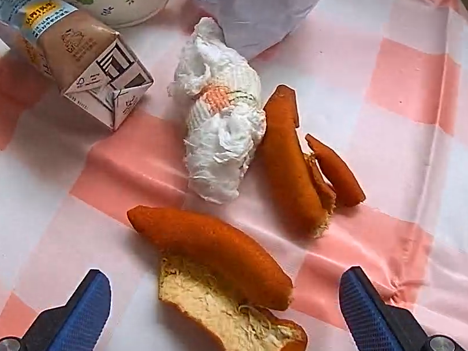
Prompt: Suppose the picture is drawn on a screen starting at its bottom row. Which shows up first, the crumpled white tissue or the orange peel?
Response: The orange peel.

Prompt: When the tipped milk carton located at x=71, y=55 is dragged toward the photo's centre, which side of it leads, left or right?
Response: Right.

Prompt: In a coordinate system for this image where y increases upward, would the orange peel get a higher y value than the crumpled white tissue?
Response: No.

